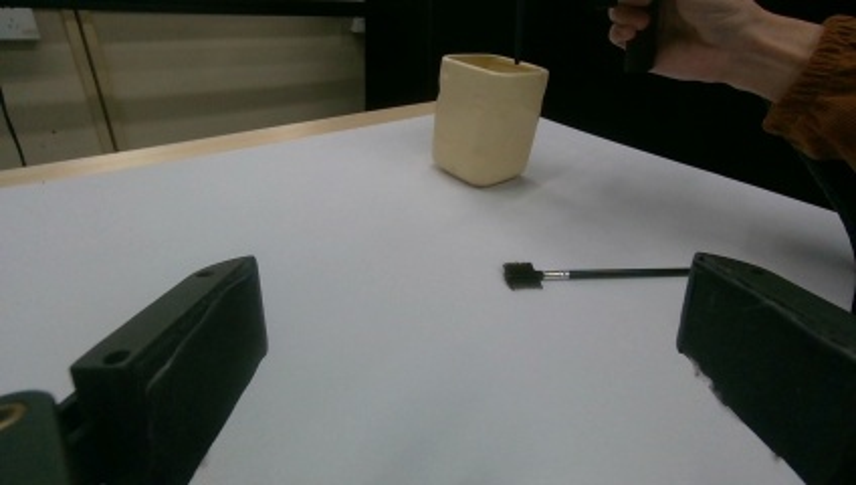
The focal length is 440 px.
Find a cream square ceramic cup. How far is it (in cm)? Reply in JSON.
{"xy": [491, 87], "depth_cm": 37.6}
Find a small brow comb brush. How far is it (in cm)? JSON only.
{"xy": [523, 277], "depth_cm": 30.7}
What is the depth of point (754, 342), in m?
0.072
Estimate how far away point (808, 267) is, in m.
0.372
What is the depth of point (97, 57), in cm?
118.5
